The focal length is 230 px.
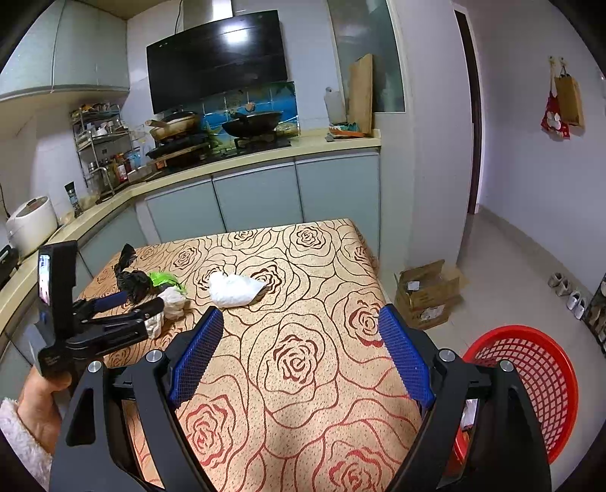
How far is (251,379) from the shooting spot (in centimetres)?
20.9

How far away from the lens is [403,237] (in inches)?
35.93

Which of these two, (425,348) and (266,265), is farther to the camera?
(266,265)

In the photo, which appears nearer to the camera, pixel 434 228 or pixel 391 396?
pixel 391 396

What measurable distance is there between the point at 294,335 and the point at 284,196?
0.812m

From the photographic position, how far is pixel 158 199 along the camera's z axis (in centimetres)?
91.9

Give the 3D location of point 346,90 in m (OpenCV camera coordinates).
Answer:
(0.273, -0.947, 1.146)

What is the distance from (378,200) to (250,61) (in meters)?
1.076

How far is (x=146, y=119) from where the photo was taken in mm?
1122

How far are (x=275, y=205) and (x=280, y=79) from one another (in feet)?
2.604

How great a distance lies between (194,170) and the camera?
2.909ft

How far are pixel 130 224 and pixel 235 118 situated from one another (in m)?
0.690

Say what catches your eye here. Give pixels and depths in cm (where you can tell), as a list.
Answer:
- cardboard box [428,293]: 84.0 cm
- red basket [526,382]
- tissues [170,302]: 27.3 cm

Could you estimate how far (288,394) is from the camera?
0.629 feet

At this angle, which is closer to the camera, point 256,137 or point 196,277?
point 196,277

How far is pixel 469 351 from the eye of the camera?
188mm

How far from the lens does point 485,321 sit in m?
0.867

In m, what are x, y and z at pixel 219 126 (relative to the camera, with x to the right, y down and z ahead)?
(-0.521, -0.778, 1.270)
